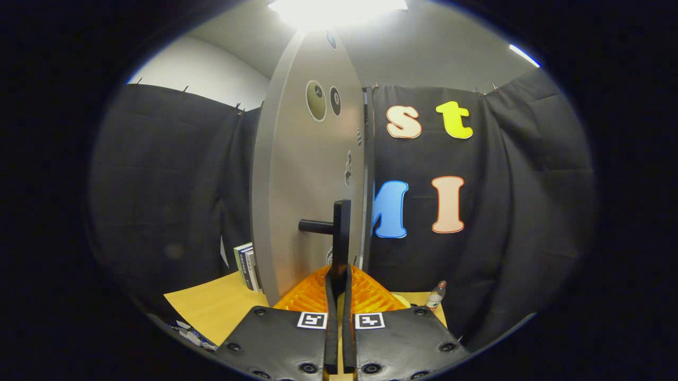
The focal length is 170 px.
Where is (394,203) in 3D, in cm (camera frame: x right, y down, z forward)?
(20.6, 2.8, 68.2)

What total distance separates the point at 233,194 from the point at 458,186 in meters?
1.15

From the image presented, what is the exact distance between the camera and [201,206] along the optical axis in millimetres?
710

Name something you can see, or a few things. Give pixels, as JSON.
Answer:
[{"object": "books", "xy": [247, 266]}, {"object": "black door handle", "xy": [340, 233]}, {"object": "cabinet door", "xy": [310, 174]}]

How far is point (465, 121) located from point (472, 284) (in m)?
0.93

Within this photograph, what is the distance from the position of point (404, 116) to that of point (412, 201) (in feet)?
1.42

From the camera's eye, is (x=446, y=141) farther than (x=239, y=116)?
No

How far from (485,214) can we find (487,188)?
134mm

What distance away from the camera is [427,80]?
2.627 feet

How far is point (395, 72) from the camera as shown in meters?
0.86

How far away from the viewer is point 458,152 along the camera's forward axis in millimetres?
609

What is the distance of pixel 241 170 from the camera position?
86.6cm

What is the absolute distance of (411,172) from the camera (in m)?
0.66

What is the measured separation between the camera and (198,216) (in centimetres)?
69.3

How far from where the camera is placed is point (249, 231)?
0.86m

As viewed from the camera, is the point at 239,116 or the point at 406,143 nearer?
the point at 406,143

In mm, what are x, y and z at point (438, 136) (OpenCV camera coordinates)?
(410, -304, 629)
